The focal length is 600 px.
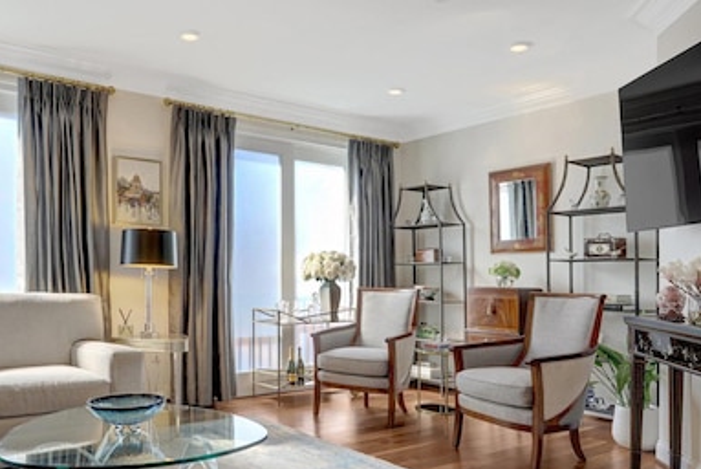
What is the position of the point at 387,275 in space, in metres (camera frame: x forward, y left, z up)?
(6.13, -0.36, -0.43)

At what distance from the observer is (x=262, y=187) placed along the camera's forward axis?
5.42 m

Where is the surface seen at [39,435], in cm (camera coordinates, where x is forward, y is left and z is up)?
(223, 124, -80)

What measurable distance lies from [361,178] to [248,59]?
2.00m

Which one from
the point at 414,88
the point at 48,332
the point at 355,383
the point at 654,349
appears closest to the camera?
the point at 654,349

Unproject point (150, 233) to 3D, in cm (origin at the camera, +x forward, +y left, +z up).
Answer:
(393, 134, 0)

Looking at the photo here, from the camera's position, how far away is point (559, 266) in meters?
5.08

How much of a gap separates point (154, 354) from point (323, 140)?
2.58 meters

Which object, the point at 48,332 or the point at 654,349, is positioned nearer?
the point at 654,349

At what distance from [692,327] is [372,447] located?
185 centimetres

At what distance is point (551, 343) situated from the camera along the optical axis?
3766 mm

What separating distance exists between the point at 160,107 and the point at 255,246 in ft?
4.70

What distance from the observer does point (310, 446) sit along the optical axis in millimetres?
3562

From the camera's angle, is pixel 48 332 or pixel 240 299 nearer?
pixel 48 332

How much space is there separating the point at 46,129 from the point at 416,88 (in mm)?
2861

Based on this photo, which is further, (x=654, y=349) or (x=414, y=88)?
(x=414, y=88)

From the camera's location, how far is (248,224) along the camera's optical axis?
5.29 m

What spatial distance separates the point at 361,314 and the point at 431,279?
4.27ft

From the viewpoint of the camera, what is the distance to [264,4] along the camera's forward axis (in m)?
3.47

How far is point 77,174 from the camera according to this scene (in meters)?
4.07

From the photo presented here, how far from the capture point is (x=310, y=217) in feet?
18.9

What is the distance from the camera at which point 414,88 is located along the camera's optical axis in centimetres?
511

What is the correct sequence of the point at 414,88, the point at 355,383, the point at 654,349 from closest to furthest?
the point at 654,349 < the point at 355,383 < the point at 414,88
